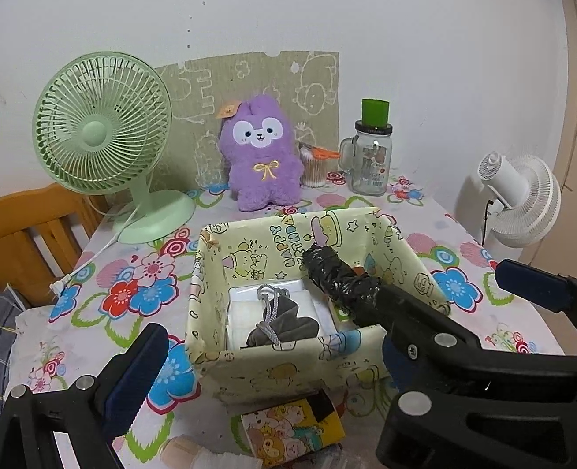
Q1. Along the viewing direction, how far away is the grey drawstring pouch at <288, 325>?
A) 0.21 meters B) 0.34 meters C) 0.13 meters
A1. A) 0.21 meters

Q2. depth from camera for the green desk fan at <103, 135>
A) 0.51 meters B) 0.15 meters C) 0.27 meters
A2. C) 0.27 meters

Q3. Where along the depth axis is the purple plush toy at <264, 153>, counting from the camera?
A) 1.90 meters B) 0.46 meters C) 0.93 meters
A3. B) 0.46 meters

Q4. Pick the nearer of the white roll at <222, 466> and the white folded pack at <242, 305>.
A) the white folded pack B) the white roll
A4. B) the white roll

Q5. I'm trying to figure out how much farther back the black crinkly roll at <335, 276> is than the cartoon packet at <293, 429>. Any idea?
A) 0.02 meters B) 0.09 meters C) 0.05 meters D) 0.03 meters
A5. B) 0.09 meters

